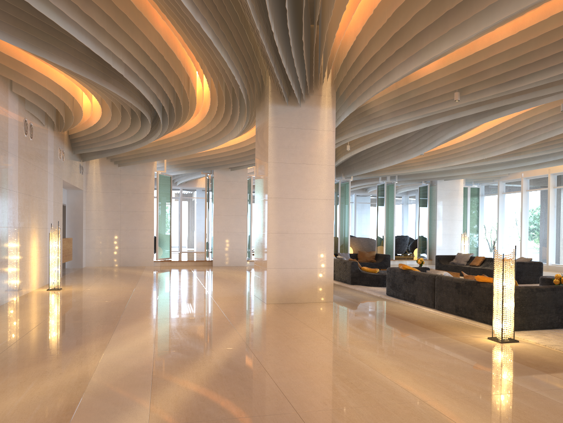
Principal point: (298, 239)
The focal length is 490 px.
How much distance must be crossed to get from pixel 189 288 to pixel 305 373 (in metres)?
6.96

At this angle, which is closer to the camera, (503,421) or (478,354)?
(503,421)

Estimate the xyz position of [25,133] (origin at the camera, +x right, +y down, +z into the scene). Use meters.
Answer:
(-5.36, -2.09, 9.58)

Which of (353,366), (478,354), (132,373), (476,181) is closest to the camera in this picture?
(132,373)

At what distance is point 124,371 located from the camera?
14.4ft

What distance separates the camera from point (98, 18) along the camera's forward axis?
5.67 metres

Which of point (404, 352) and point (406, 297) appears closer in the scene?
point (404, 352)

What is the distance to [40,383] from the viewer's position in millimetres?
4024

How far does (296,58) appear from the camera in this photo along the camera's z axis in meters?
6.86

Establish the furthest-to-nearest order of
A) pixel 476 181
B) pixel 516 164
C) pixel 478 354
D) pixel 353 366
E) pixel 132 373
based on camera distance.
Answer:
1. pixel 476 181
2. pixel 516 164
3. pixel 478 354
4. pixel 353 366
5. pixel 132 373

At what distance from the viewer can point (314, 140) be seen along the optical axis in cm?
881

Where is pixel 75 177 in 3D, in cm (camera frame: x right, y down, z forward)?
(-681, -191, 1491)

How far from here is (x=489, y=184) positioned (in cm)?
2117

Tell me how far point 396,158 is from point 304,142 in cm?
715

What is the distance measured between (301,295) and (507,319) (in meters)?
3.88

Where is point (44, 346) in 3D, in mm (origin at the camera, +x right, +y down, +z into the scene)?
(-2744, 1156, 5277)

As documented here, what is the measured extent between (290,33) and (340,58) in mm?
2137

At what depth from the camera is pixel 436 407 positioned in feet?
11.7

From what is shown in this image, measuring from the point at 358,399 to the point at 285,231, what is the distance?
17.1ft

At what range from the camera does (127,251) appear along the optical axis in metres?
17.3

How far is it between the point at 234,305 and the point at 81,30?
4676 millimetres

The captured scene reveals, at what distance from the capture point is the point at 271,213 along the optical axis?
862cm
